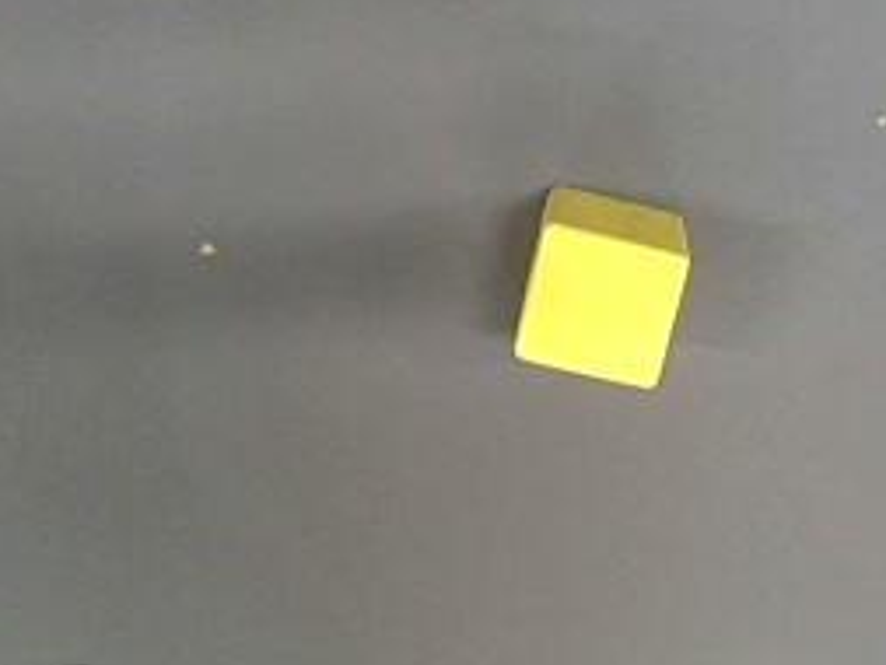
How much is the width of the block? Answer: 0.051 metres
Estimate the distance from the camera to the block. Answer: 0.455 metres
